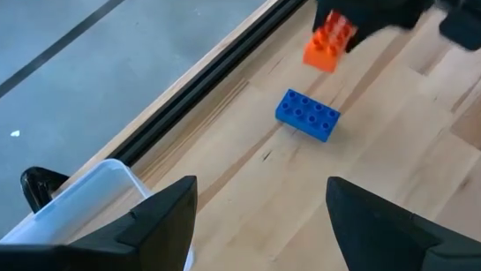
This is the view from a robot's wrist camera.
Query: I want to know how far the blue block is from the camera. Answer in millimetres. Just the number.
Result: 313
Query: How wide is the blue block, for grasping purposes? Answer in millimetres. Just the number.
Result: 35
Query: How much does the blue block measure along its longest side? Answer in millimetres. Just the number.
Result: 63
